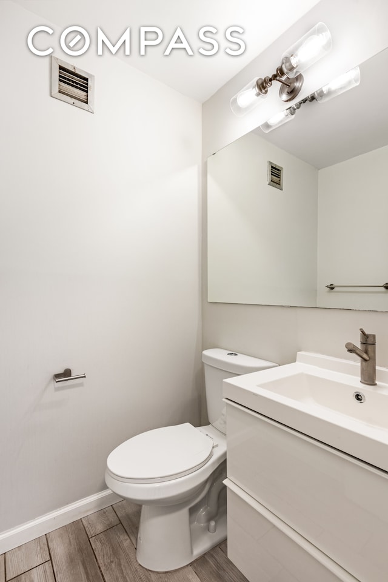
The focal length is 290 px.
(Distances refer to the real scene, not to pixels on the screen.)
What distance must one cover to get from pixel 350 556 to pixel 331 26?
5.90ft

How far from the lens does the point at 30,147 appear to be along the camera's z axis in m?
1.29

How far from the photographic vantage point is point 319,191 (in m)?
1.27

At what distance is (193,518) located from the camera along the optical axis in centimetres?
130

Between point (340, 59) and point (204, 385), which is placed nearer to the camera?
point (340, 59)

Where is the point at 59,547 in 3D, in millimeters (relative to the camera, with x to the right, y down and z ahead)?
(-577, 1101, 1253)

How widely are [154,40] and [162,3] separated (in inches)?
8.3

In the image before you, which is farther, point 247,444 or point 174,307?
point 174,307

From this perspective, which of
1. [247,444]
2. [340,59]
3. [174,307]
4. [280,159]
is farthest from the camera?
[174,307]

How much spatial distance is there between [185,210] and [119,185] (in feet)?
1.47

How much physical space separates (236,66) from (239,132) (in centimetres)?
34

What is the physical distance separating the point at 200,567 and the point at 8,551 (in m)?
0.81

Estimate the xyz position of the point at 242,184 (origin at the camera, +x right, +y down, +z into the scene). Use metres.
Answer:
(0.28, -0.61, 1.67)

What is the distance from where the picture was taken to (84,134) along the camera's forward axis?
1439 millimetres

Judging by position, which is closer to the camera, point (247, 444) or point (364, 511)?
point (364, 511)

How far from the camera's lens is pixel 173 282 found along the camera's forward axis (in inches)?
70.0

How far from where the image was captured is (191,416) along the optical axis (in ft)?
6.08

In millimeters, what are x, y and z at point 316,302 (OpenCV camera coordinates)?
(528, 51, 1254)

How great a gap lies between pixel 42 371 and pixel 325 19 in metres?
1.95

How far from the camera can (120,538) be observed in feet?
4.27

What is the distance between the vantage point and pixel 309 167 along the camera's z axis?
132 centimetres

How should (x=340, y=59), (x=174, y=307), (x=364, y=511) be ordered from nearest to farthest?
(x=364, y=511) → (x=340, y=59) → (x=174, y=307)

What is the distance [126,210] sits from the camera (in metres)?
1.58
